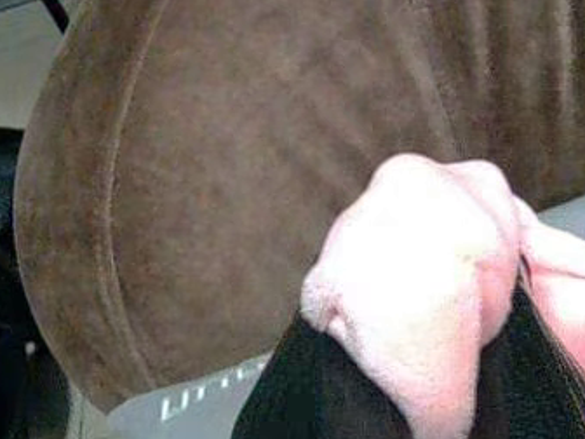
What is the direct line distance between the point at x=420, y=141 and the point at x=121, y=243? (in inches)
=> 8.4 in
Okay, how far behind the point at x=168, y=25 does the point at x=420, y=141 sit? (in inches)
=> 2.6 in
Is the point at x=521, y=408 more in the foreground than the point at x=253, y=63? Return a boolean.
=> true
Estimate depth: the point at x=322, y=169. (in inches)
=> 18.9 in
